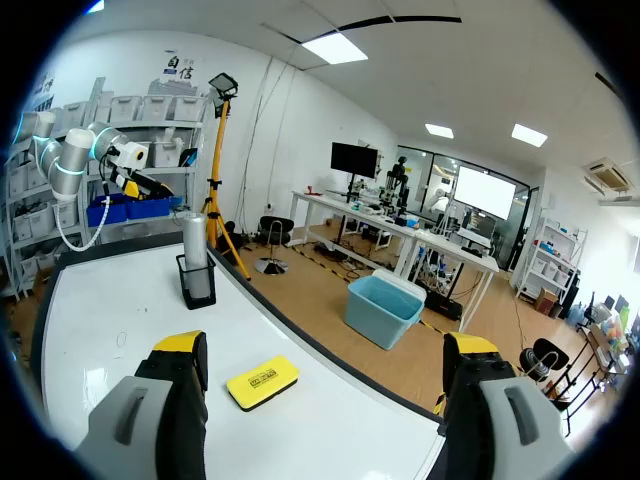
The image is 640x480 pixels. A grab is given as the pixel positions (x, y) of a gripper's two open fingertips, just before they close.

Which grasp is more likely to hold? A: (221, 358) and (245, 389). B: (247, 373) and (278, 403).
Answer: B

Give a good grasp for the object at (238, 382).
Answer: [[241, 371], [280, 406]]

